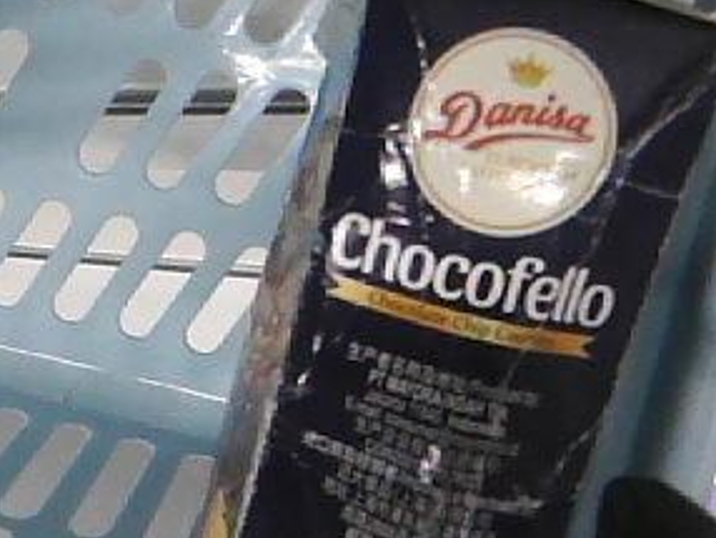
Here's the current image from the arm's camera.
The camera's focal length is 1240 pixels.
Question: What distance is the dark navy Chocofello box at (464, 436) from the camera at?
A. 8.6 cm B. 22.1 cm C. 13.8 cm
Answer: C. 13.8 cm

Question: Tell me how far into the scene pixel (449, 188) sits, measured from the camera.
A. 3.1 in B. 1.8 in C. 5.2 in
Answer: C. 5.2 in

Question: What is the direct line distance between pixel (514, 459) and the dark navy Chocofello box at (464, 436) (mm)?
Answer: 6 mm

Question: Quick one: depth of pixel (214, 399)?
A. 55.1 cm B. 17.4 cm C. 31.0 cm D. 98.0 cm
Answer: C. 31.0 cm

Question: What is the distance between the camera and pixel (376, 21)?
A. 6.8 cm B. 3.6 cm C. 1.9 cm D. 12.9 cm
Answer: D. 12.9 cm

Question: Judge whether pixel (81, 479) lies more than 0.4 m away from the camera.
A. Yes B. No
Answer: B. No

